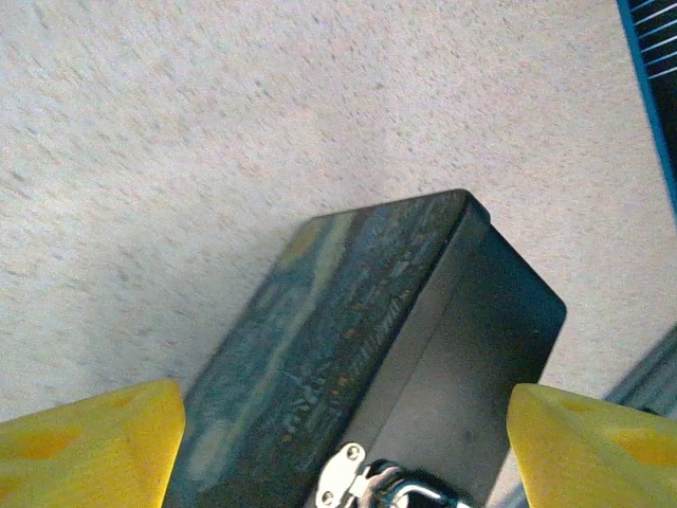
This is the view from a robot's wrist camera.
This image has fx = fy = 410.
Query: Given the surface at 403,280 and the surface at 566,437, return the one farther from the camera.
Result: surface at 403,280
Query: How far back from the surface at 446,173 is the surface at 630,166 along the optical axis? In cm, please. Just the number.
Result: 13.4
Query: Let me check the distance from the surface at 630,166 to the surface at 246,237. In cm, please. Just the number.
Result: 50.5
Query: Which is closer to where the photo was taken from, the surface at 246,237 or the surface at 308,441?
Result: surface at 308,441
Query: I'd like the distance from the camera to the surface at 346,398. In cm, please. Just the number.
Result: 14.8
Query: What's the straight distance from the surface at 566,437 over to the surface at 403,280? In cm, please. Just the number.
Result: 9.8
